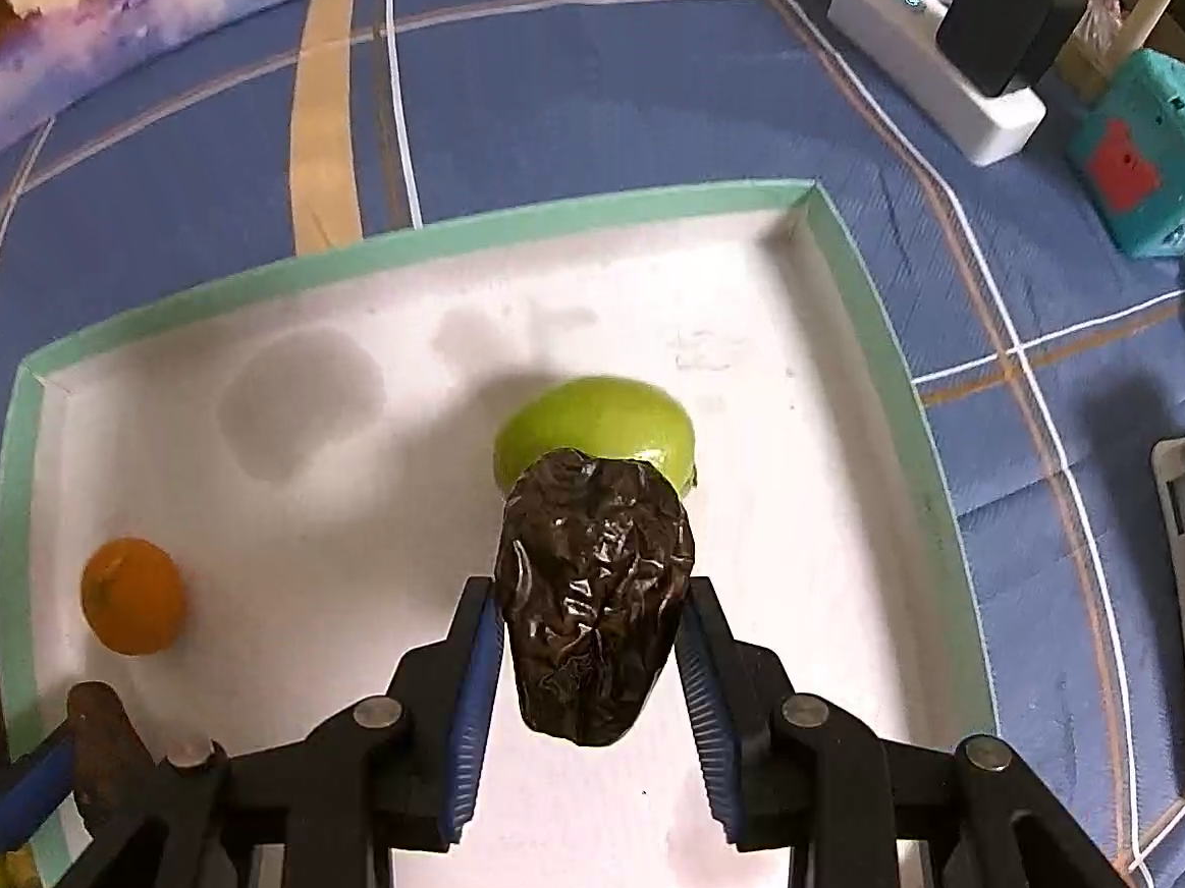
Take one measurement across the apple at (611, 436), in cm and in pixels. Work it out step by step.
Actual size ≈ 4.7 cm
Endpoints: (496, 435), (694, 437)
Size in pixels = √((694 − 496)² + (437 − 435)²) = 198 px
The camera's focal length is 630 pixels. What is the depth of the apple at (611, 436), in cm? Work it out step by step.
Depth = focal length × actual size / size in pixels = 630 × 4.7 / 198 = 15.0 cm
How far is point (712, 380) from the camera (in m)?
0.182
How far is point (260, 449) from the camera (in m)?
0.176
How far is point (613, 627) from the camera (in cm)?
9.9
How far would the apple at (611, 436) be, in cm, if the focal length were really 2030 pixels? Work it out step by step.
Depth = focal length × actual size / size in pixels = 2030 × 4.7 / 198 = 48.2 cm
